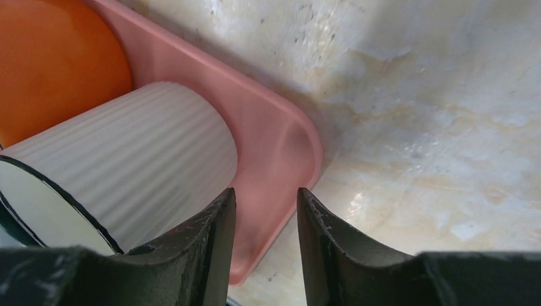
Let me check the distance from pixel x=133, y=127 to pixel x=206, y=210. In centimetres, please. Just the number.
6.3
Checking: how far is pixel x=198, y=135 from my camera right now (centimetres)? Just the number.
16.0
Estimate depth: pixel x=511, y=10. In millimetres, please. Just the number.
100
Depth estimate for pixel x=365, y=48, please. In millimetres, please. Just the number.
128
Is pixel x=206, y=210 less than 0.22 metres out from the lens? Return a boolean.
True
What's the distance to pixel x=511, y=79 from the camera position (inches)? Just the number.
4.3
